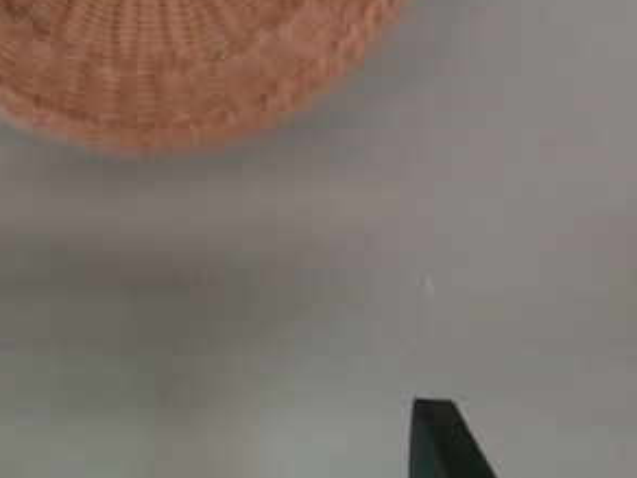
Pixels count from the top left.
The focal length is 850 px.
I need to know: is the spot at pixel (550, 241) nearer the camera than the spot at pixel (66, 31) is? no
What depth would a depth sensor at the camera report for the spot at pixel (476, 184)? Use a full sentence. The distance between the camera and the spot at pixel (476, 184) comes out to 54.7 centimeters.
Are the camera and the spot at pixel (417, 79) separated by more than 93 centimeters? no
